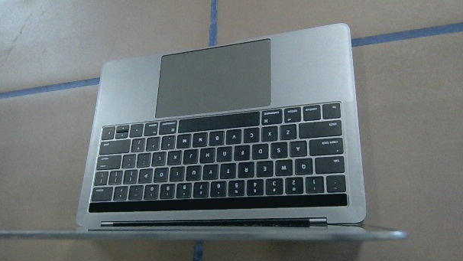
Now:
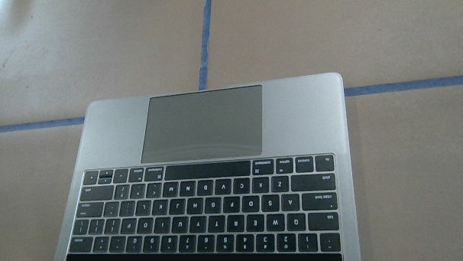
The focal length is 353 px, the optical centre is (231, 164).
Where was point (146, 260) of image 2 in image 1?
[163, 206]
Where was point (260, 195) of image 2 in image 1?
[269, 143]
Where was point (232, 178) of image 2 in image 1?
[242, 129]
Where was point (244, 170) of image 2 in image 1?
[254, 120]
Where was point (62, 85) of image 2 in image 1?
[77, 48]
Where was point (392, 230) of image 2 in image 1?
[396, 172]
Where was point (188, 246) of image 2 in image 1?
[202, 191]
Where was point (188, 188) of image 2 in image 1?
[200, 139]
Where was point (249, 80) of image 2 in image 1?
[258, 35]
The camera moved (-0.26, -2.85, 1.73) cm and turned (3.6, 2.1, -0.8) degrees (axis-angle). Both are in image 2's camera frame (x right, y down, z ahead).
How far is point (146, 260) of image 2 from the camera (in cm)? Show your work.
In image 1: (163, 206)
Lens distortion: small
Without the rotation = (163, 206) rotated by (-3.6, -2.1, 0.8) degrees = (148, 228)
Disparity in y = 228 - 260 = -32 px
Pixels from centre = 228 - 164 = 64 px
Depth = (focal length * move down - pixels from centre * move ahead) / disparity = (353 * (-2.85) - 64 * 1.73) / (-32) = (-1006.05 - 110.72) / (-32) = -1116.77 / (-32) = 34.9 cm
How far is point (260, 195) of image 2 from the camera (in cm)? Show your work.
In image 1: (269, 143)
Lens distortion: small
Without the rotation = (269, 143) rotated by (-3.6, -2.1, 0.8) degrees = (256, 166)
Disparity in y = 166 - 195 = -29 px
Pixels from centre = 166 - 164 = 2 px
Depth = (focal length * move down - pixels from centre * move ahead) / disparity = (353 * (-2.85) - 2 * 1.73) / (-29) = (-1006.05 - 3.46) / (-29) = -1009.51 / (-29) = 34.8 cm
